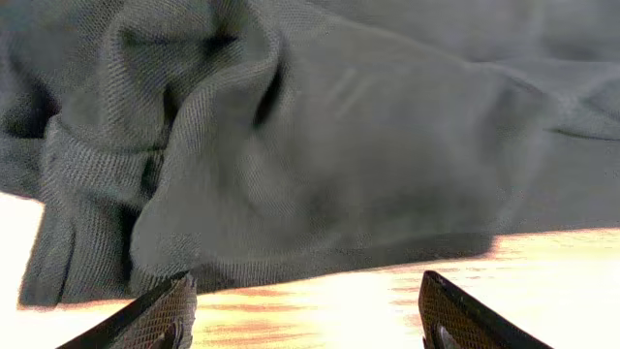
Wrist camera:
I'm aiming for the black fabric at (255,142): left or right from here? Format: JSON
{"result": "left"}
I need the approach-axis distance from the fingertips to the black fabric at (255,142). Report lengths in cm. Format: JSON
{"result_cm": 5.1}
